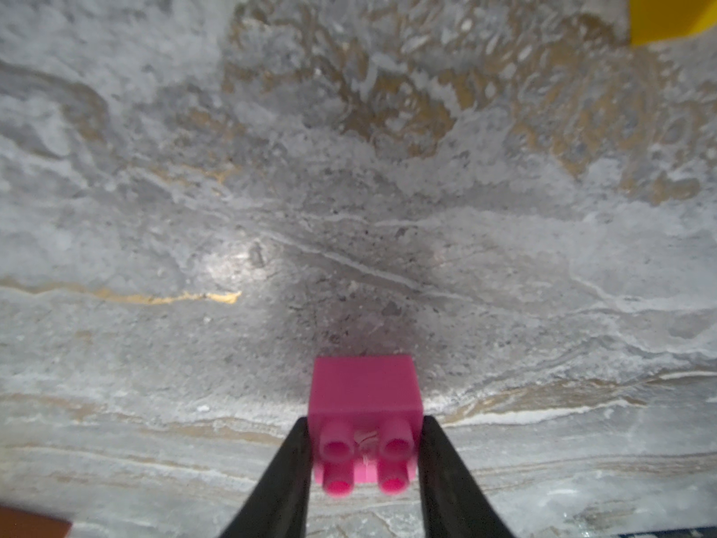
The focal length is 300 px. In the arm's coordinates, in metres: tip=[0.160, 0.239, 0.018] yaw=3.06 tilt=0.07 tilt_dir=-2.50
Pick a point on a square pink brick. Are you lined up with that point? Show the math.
Square pink brick: at (363, 396)
Spot straight below the gripper: (371, 435)
Gap right in the picture ≈ -0.002 m
Gap up in the picture ≈ 0.017 m
Picture right, in the arm's axes = (cos(yaw), sin(yaw)) = (cos(3.06), sin(3.06)) = (-0.997, 0.082)
Picture up, in the arm's axes = (-sin(yaw), cos(yaw)) = (-0.082, -0.997)
Move = gap right × picture right + gap up × picture up = -0.002 × (-0.997, 0.082) + 0.017 × (-0.082, -0.997) = (0.001, -0.017) m
New position = tip + move = (0.160, 0.239) + (0.001, -0.017) = (0.161, 0.222) m
Distance to move = √(0.001² + (-0.017)²) = 0.017 m
Lined up (within 0.02 m)? 0.017 < 0.02, so yes
